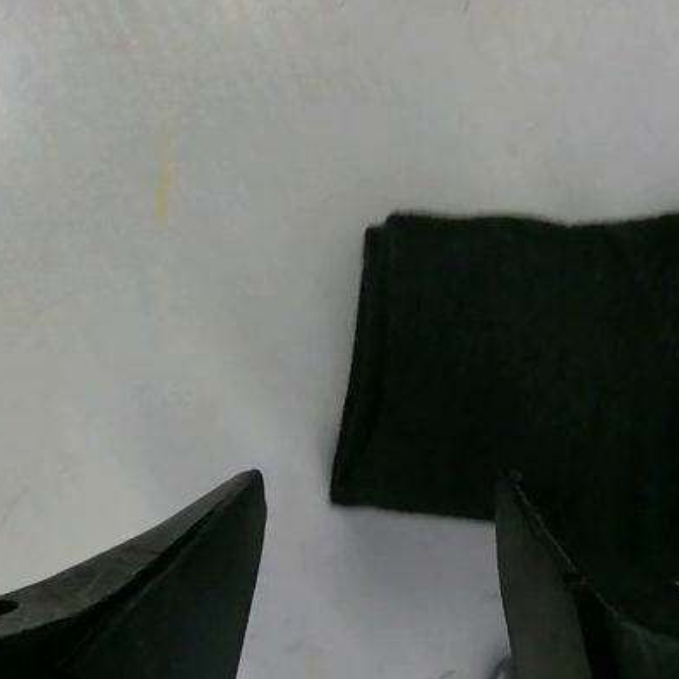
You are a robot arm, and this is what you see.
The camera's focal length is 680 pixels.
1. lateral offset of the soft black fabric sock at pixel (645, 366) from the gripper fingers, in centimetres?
right by 7.0
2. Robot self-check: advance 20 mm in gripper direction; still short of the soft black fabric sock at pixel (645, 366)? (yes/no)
yes
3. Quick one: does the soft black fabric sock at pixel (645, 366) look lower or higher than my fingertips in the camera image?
higher
